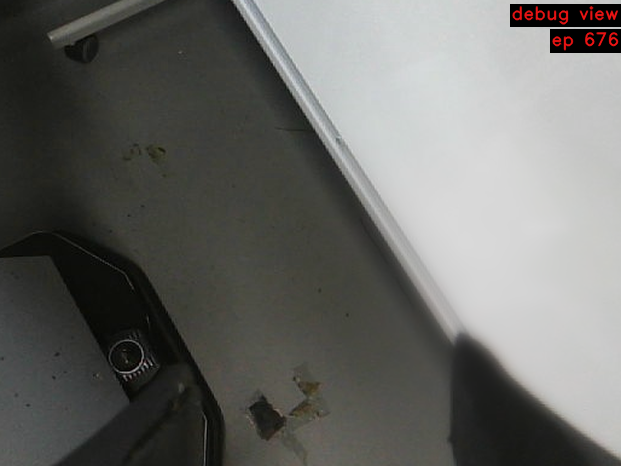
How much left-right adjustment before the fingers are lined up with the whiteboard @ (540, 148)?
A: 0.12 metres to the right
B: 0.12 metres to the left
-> A
